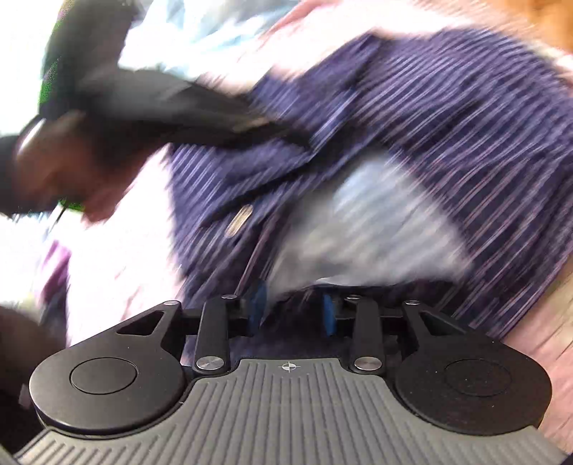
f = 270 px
(1) How long would a straight line from point (94, 372) to point (302, 423) be? Measure in cm.
Solution: Close to 5.4 centimetres.
(2) Let me know the depth of point (224, 439). Measure in cm.
Solution: Roughly 4.1 centimetres.
(3) Which is the more faraway one, point (231, 457) or point (368, 346)?
Solution: Point (368, 346) lies farther out.
(4) 3 centimetres: is point (302, 423) farther than that from the camera?
Solution: yes
(5) If you measured straight from point (224, 439) to point (283, 453) with a ruler, what would you get? Measure in cm.
Solution: approx 1.2 centimetres
(6) Checking: how far is point (231, 457) from point (368, 346)? Measure in cm.
Solution: It comes to 4.7 centimetres.
(7) What's the depth to point (283, 453)? Measure in cm.
Solution: That's 3.9 centimetres.
(8) What distance is point (94, 372) from the camera at? Measure in cm.
Solution: Approximately 5.0 centimetres.
